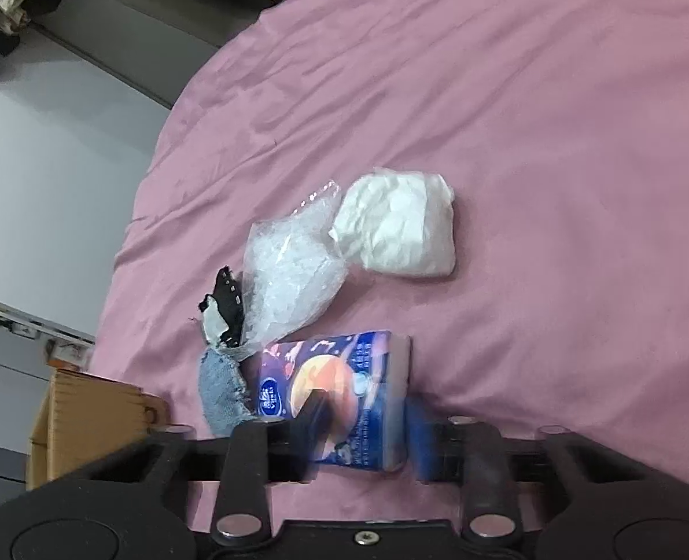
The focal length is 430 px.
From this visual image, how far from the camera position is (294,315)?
19.0 centimetres

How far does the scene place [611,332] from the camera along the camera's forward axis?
115mm

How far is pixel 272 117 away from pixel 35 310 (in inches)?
49.63

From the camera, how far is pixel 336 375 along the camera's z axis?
14.2cm

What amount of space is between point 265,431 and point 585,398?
93 mm

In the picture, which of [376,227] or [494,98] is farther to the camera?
[494,98]

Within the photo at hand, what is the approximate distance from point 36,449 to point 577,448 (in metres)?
0.446

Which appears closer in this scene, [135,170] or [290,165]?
[290,165]

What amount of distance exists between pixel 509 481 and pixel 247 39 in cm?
55.0

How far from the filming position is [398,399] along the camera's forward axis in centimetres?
13.3

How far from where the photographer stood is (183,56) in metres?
1.252

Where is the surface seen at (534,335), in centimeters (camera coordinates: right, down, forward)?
(6.2, 1.8, 13.2)

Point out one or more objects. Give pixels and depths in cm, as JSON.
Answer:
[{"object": "blue tissue pack", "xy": [348, 378], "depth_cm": 13.8}, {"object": "purple cloth", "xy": [586, 146], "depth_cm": 14.2}]

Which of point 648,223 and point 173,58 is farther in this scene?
point 173,58

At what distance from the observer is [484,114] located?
0.182 meters

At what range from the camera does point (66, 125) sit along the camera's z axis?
1226 mm

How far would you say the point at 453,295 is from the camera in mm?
159

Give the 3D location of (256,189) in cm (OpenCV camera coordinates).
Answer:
(-6.5, -6.7, 30.9)
